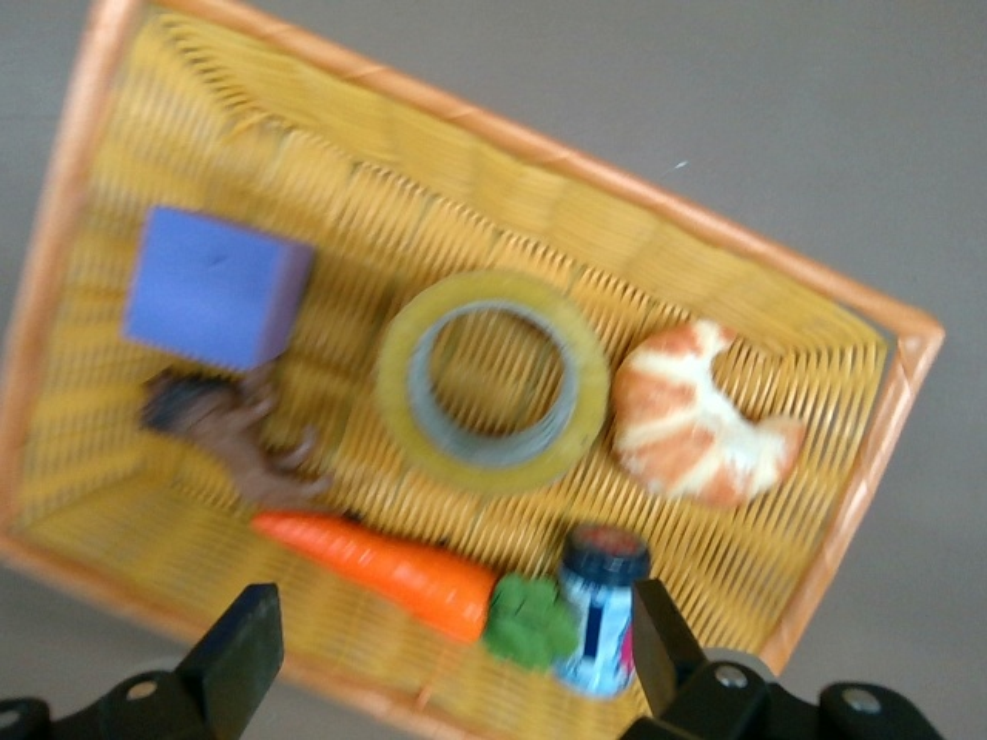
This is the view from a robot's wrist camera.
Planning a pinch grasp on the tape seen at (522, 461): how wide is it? 11.0 centimeters
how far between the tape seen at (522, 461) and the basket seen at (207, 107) 23.5 centimeters
